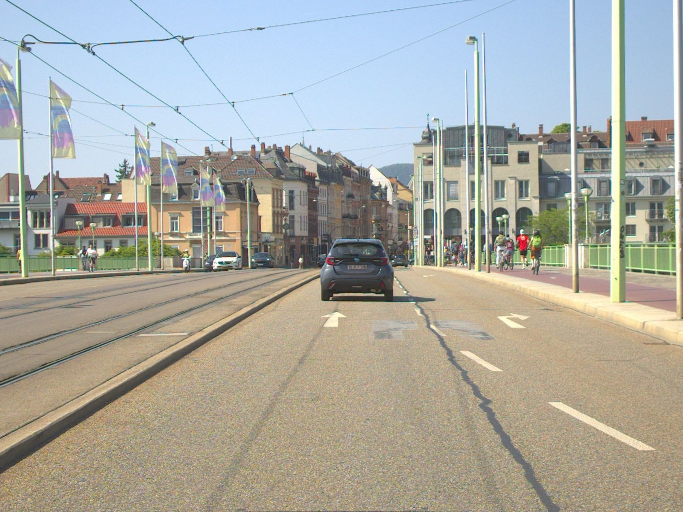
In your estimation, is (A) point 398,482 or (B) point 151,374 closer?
(A) point 398,482

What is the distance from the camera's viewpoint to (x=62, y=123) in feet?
242

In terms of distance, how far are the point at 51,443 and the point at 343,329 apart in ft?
44.0

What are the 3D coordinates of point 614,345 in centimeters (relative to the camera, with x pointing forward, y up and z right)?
(2041, -124, 380)

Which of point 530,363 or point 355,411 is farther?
point 530,363

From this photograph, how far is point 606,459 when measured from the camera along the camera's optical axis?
10.1 meters

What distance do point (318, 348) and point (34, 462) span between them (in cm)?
1002

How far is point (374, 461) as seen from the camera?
391 inches

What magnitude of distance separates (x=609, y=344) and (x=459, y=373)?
481 cm

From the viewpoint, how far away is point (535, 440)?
11.0 metres

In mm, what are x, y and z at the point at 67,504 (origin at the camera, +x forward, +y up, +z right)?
(8327, -1404, -1559)

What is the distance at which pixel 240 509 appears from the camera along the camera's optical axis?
26.7 feet

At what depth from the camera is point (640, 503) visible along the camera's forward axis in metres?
8.44

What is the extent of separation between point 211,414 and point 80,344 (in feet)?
25.0

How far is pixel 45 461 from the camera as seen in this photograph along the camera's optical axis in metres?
9.78

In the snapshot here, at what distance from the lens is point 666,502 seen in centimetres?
849

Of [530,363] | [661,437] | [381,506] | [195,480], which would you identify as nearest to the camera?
[381,506]

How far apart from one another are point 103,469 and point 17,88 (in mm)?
54400

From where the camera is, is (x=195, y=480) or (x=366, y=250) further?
(x=366, y=250)

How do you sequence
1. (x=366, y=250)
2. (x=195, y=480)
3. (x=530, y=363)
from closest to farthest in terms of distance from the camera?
1. (x=195, y=480)
2. (x=530, y=363)
3. (x=366, y=250)

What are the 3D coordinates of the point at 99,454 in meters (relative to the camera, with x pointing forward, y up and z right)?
(10.12, -1.37, -1.67)

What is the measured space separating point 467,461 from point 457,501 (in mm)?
1482

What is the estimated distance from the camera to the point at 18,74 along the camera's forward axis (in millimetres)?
61842
